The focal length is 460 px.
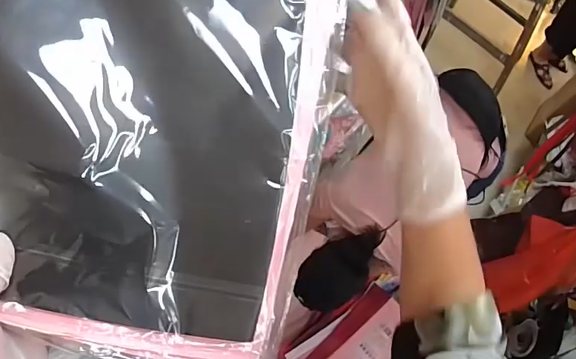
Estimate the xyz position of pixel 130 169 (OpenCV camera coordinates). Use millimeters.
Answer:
(-87, -6, 242)

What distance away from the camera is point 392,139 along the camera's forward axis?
359 mm

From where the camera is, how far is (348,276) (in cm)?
135.9

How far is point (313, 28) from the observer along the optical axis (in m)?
0.316

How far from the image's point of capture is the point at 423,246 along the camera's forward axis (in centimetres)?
38.0

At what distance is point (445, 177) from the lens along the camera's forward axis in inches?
13.99

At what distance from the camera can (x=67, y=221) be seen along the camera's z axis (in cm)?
22.4

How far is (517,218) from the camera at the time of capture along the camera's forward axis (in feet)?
3.507

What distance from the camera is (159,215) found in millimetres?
248

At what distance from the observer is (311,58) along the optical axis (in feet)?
1.031

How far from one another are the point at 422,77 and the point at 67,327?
0.289 meters

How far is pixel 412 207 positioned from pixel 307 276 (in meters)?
0.928

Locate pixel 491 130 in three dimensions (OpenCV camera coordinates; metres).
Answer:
(0.593, -0.123, 1.195)

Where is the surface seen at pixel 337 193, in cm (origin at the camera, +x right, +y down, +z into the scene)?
(13.5, 3.8, 123.1)
